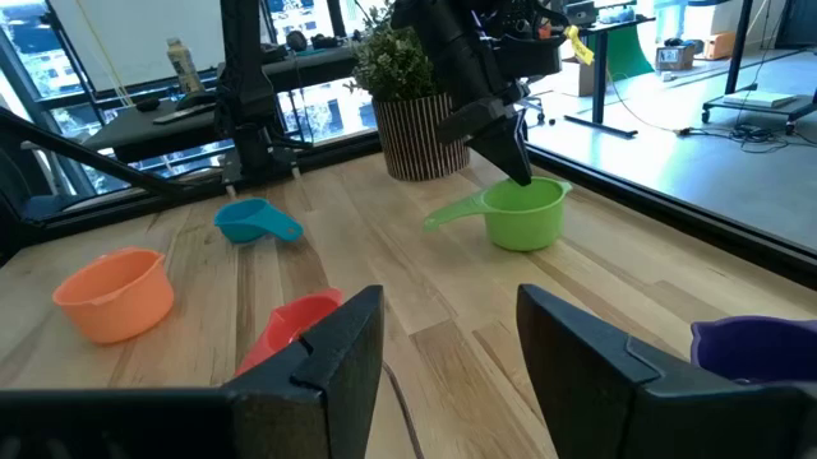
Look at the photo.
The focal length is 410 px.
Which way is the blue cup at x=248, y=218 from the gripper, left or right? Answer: left
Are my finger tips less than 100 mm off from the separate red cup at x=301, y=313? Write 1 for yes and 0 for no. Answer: 0
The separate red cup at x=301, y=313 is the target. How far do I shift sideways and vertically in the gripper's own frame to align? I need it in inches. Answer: 4.0 in to the left, 4.7 in down
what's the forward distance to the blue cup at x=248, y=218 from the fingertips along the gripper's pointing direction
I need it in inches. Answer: 14.5 in
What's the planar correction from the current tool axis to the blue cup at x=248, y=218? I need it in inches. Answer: 8.3 in to the left, 4.0 in down
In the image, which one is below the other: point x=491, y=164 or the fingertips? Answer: the fingertips
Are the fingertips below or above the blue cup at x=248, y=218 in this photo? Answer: below
